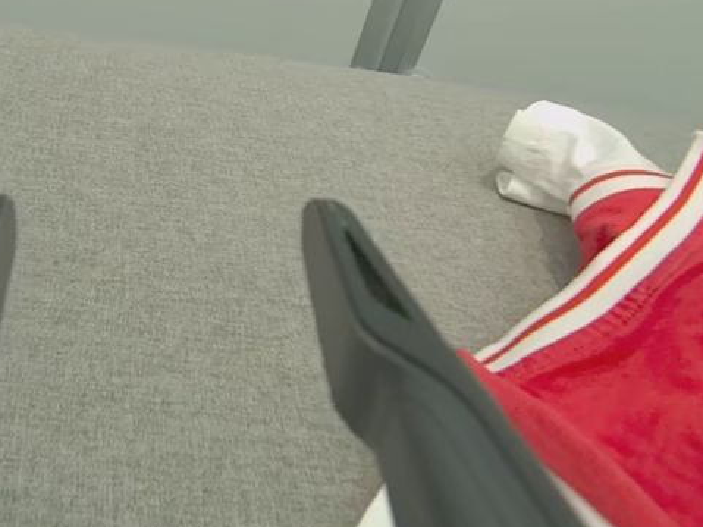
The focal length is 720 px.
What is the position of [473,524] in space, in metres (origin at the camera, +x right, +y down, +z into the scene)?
(0.010, 0.022, 0.070)

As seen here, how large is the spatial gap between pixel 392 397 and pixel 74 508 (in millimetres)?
125

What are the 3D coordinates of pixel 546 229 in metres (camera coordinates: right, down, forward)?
(0.078, -0.016, 0.337)

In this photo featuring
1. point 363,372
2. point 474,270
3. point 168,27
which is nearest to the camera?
point 363,372

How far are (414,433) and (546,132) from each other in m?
0.269

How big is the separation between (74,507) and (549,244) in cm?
22.3

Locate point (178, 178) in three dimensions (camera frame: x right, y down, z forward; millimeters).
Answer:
(-67, -34, 282)

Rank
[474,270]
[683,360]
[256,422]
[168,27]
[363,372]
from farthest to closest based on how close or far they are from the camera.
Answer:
[168,27], [474,270], [683,360], [256,422], [363,372]

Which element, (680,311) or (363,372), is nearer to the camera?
(363,372)

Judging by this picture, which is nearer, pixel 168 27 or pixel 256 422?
pixel 256 422

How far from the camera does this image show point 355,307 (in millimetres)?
89

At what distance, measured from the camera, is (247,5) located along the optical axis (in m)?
0.683

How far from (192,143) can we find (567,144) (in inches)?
5.98

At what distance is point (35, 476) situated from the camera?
17.4 cm

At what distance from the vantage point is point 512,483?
0.235ft

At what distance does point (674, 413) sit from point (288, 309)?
110mm

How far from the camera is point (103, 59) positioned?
13.92 inches

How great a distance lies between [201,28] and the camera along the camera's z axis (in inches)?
26.96

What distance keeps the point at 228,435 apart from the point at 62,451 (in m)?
0.046

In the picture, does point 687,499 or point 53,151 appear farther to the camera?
point 53,151

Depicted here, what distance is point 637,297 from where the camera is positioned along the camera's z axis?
25.7 centimetres

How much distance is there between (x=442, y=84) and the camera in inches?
18.23

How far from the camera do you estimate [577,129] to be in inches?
12.78
